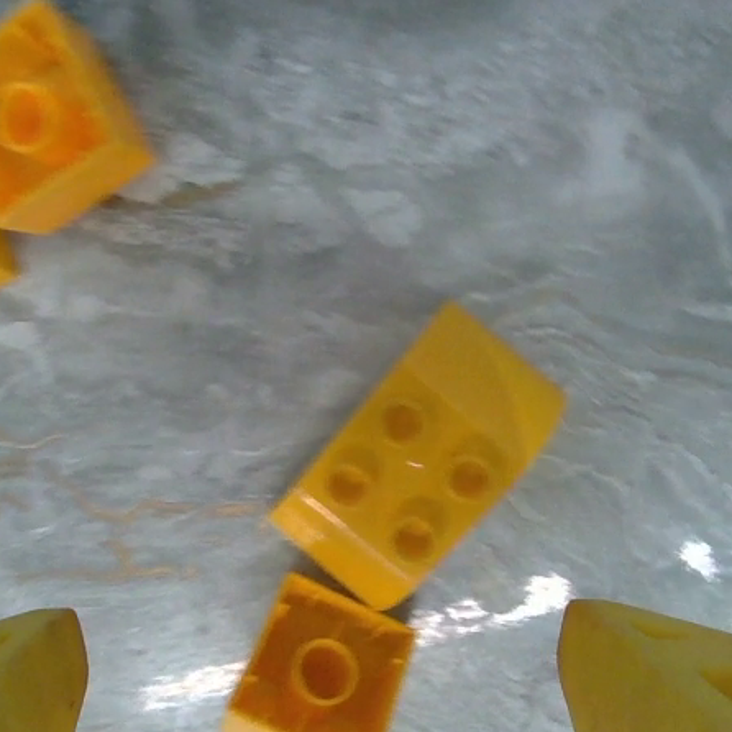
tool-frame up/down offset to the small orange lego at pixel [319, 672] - Down: 39 millimeters.
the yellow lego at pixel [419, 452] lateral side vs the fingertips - Right.
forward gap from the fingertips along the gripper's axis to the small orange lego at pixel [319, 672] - 28 millimeters.
